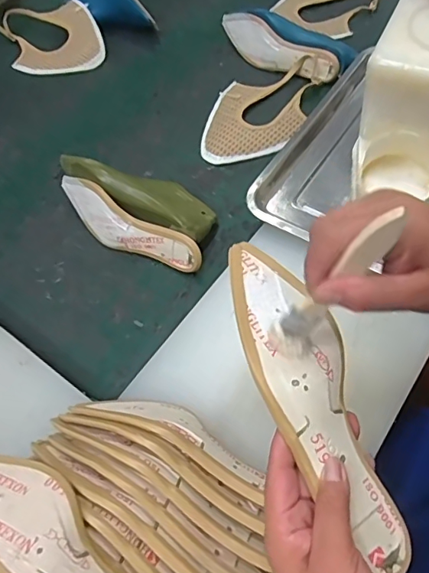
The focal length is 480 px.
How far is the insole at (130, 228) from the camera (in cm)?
65.2
